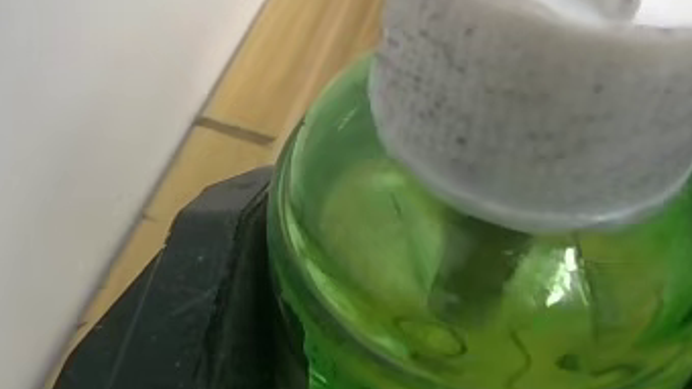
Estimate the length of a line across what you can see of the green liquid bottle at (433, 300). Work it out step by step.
True span ~ 3.7 cm
Opposite edges: (271, 252), (689, 376)
Apparent span = sqrt((689 - 271)**2 + (376 - 252)**2) = 436 px
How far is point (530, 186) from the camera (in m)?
0.057
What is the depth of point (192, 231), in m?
0.074
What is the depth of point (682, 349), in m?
0.066
